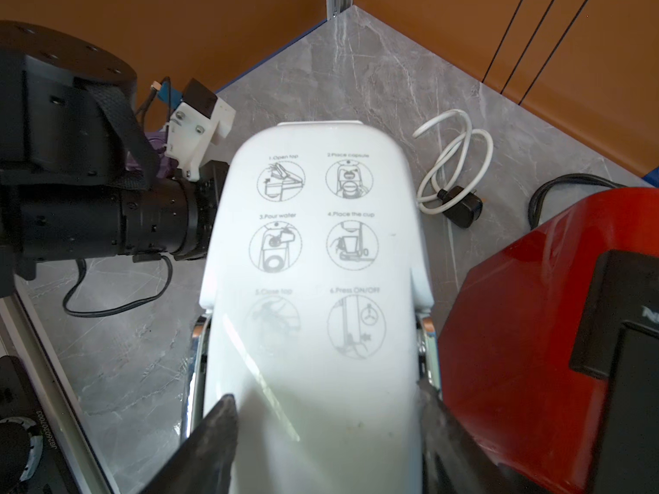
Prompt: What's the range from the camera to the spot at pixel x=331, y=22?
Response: It's about 57.6 centimeters away.

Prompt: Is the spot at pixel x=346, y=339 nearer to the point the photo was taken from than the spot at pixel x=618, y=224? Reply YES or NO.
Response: YES.

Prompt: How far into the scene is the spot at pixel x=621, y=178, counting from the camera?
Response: It's roughly 41.8 centimeters from the lens.

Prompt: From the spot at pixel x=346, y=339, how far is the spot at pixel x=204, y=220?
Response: Close to 17.9 centimeters.

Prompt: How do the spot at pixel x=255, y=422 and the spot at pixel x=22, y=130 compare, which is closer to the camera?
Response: Going with the spot at pixel x=255, y=422.

